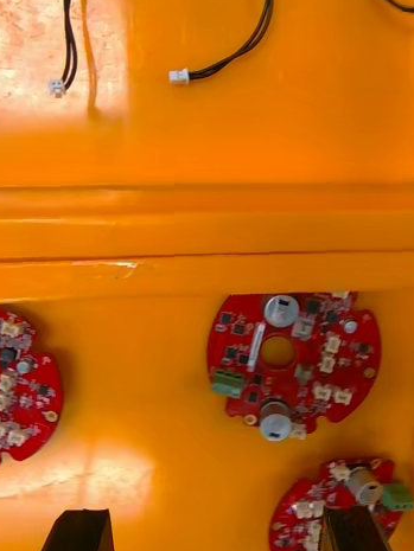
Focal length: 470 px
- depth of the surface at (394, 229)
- 172 millimetres
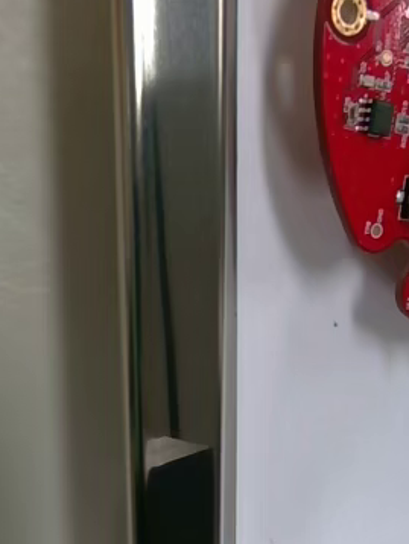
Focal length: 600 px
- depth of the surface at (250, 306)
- 104 millimetres
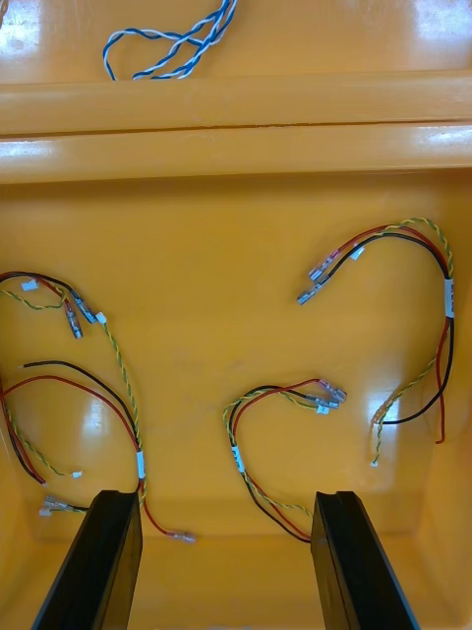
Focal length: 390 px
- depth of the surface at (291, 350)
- 239 millimetres
